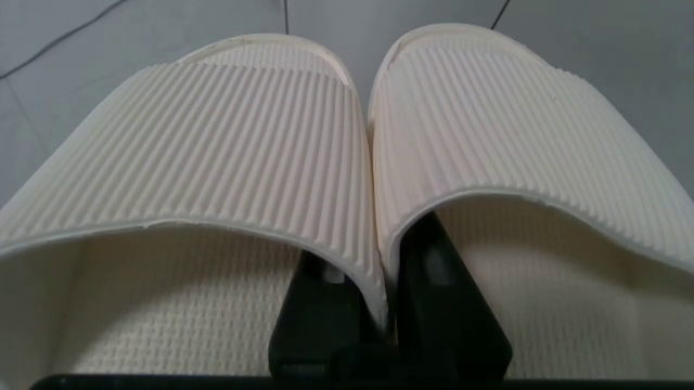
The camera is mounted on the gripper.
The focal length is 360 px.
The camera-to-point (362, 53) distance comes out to 0.31 metres.
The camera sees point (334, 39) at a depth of 0.33 metres.
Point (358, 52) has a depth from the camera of 0.31 metres.
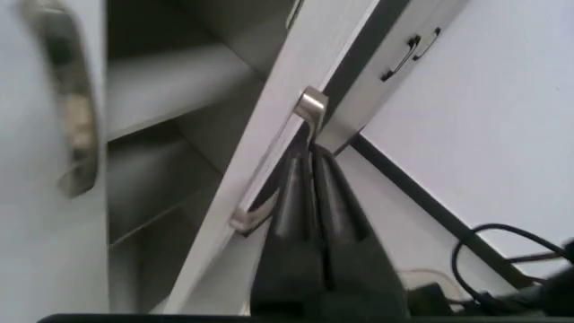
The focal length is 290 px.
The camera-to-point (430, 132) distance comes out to 1.17 metres.
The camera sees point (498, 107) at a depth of 1.02 metres.
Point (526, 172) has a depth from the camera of 1.08 metres.
